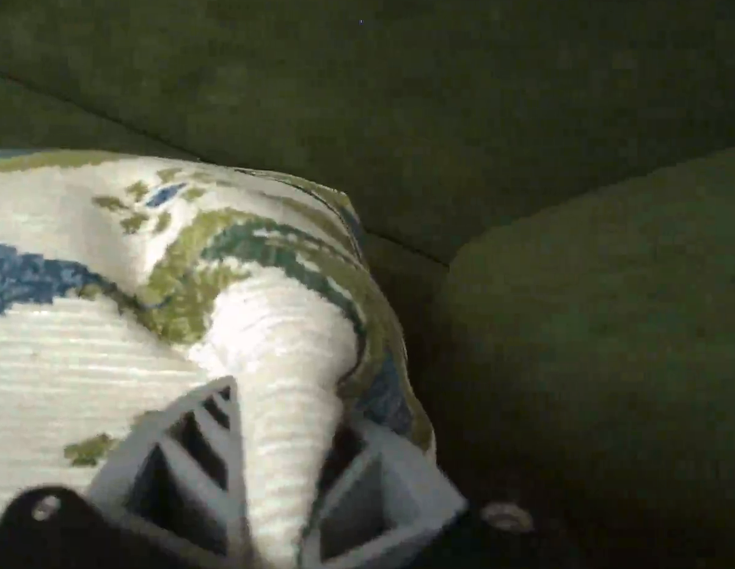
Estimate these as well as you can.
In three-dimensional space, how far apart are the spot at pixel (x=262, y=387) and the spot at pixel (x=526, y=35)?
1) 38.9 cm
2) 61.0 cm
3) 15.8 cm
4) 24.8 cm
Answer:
1
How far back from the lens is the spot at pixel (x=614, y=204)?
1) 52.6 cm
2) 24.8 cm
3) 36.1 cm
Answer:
3
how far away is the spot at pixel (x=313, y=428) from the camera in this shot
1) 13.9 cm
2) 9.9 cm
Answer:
2
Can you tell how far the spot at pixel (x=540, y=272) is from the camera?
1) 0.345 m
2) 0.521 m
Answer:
1
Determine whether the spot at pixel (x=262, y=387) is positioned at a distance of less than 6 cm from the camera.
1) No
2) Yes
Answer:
1
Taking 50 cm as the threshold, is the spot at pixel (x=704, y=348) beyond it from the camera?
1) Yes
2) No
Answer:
2
